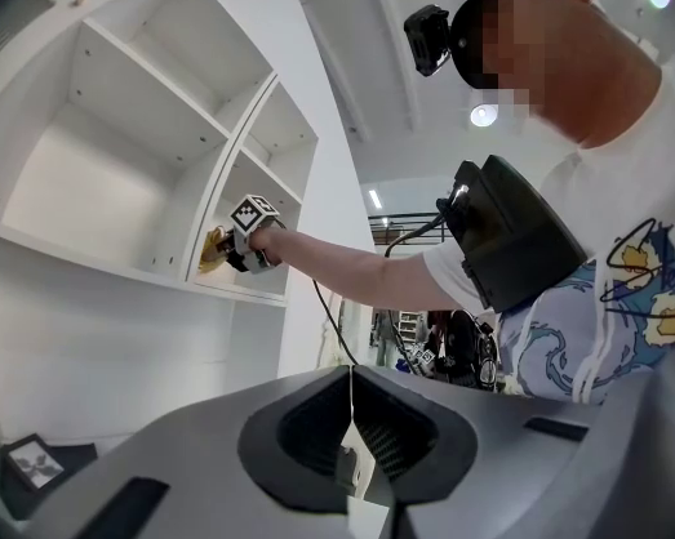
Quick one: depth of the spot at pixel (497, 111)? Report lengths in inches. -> Around 101.3 in.
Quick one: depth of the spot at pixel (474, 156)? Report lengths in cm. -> Around 354.4 cm.
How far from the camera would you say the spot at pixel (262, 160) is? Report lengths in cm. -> Around 72.3 cm.
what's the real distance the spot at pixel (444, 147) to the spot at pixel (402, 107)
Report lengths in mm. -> Around 1326 mm.
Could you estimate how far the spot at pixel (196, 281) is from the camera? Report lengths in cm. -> Around 32.1 cm.
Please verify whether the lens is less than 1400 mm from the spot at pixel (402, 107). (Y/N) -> N.
